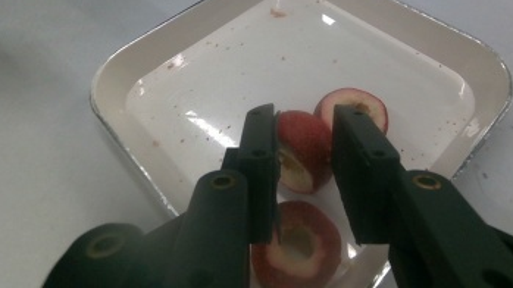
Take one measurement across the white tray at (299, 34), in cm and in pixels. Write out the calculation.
Actual size ≈ 18.0 cm
Edges: (93, 105), (493, 52)
Size in the image = √((493 − 93)² + (105 − 52)²) = 403 px
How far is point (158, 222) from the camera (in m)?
0.124
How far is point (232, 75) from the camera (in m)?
0.166
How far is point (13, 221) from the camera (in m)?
0.131
